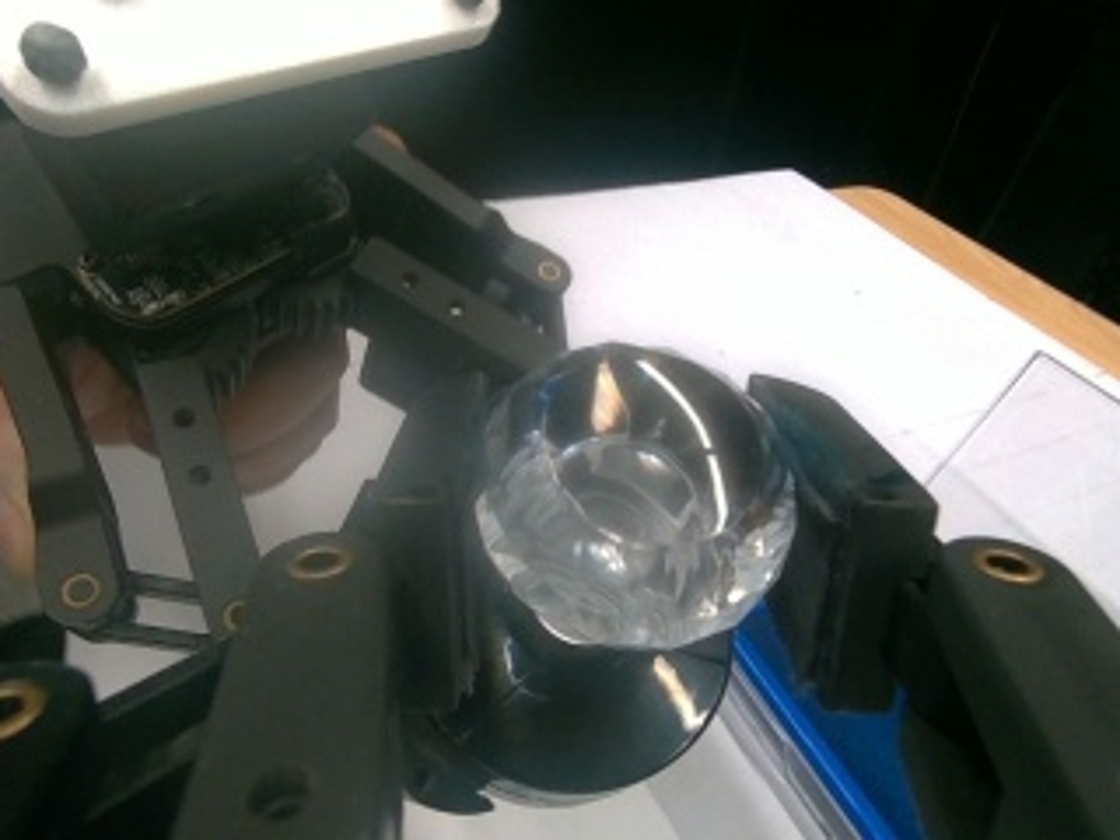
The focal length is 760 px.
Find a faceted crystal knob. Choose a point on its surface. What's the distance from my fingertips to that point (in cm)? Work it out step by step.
Where the fingertips would meet: pixel (615, 464), depth ≈ 11.2 cm
Faceted crystal knob: pixel (635, 498), depth ≈ 7.7 cm
Ahead = object depth - fingertip depth = 7.7 - 11.2 = -3.5 cm
Right of the fingertips ≈ -0.1 cm
Down from the fingertips ≈ 0.1 cm
Distance = sqrt(ahead^2 + right^2 + down^2) = sqrt((-3.5)^2 + (-0.1)^2 + 0.1^2) = 3.5 cm
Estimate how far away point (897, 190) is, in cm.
140.4
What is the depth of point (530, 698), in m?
0.09
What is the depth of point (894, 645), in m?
0.08
